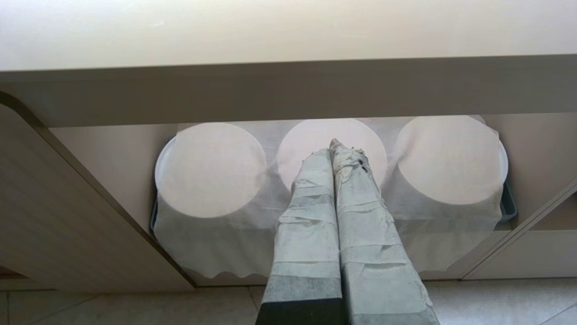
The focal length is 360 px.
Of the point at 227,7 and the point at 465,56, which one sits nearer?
the point at 465,56

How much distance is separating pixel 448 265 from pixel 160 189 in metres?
0.73

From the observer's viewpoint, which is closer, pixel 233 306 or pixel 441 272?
pixel 441 272

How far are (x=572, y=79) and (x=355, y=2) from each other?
0.26 m

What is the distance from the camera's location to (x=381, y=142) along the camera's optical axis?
0.80 metres

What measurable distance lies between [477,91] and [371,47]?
5.47 inches

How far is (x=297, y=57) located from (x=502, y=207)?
605mm

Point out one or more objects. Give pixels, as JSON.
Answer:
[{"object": "cloth-draped niche", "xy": [283, 180]}]

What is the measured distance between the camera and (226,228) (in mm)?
737

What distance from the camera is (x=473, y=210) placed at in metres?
0.71

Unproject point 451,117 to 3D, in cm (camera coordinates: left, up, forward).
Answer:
(-38.1, 10.5, 82.4)

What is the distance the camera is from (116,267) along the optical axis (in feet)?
2.90

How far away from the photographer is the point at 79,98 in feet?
1.34

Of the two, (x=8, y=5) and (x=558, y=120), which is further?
(x=558, y=120)

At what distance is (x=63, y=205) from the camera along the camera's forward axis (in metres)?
0.61

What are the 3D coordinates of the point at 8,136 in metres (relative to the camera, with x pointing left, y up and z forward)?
(0.349, 0.032, 0.452)

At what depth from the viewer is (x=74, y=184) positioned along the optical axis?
55.2cm

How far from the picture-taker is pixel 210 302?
1.09 m
